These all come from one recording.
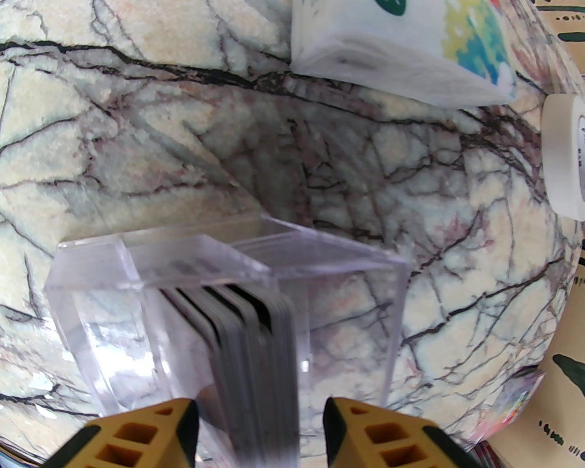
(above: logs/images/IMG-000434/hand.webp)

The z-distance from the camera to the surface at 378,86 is 4.5 in.
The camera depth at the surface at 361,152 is 5.0 in.
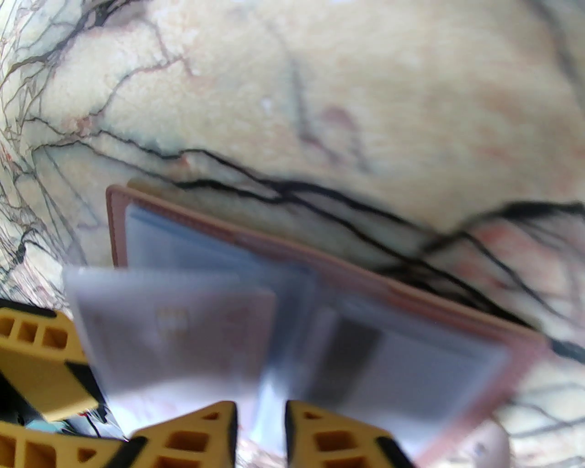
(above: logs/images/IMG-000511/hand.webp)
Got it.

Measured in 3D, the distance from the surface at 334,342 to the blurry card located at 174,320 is 1.8 in.
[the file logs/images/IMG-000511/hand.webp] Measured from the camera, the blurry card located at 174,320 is 3.1 in away.
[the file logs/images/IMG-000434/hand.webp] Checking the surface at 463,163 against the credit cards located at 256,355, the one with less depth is the credit cards located at 256,355.
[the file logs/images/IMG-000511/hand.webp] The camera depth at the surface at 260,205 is 3.3 in.
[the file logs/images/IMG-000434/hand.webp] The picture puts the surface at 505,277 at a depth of 6.9 in.
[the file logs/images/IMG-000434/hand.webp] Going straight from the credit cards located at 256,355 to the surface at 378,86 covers 4.6 in.
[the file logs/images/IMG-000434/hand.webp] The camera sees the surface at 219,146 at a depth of 4.6 in.
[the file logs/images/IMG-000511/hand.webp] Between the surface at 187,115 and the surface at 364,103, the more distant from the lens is the surface at 187,115.
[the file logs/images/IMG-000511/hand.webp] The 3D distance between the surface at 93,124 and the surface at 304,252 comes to 3.9 in.
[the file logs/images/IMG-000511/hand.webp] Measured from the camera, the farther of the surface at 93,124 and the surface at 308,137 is the surface at 93,124.
